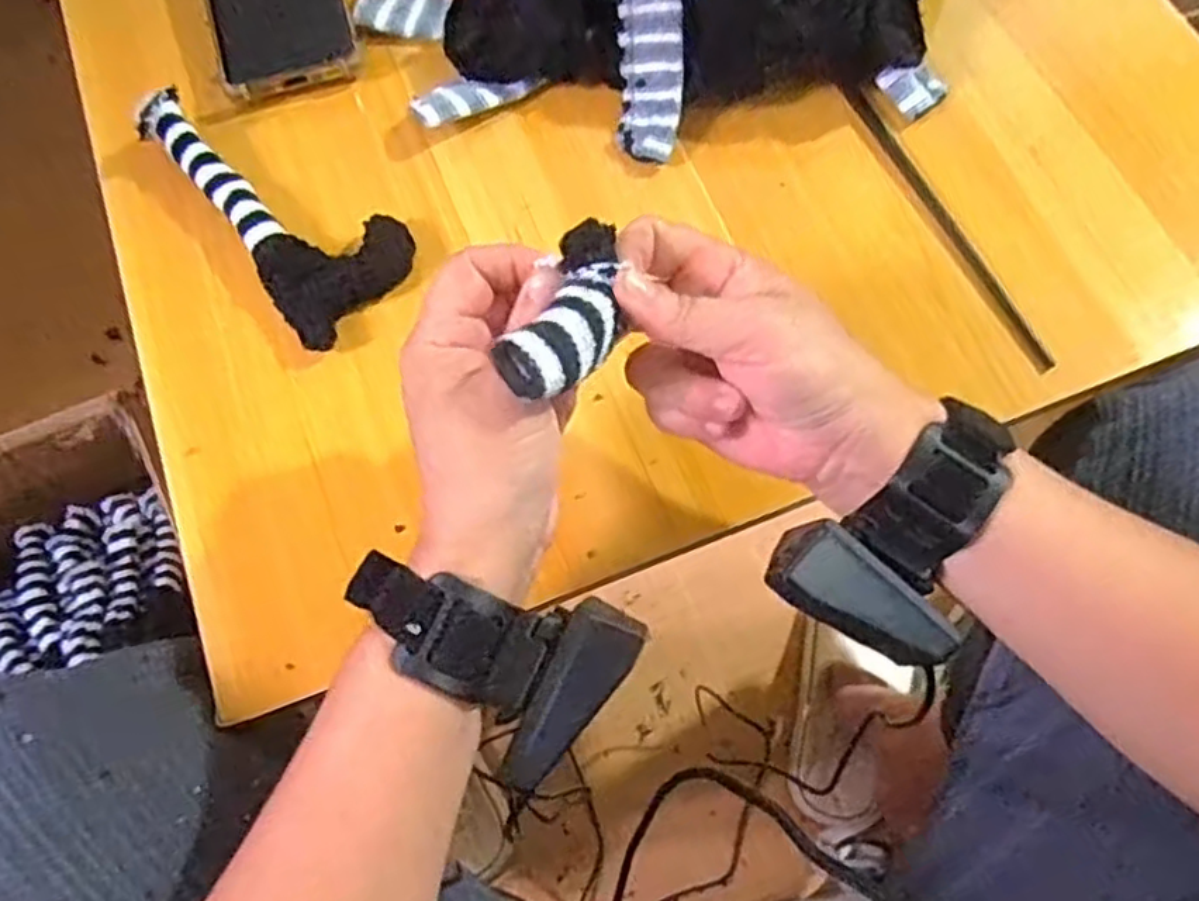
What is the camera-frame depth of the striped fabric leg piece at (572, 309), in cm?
29.9
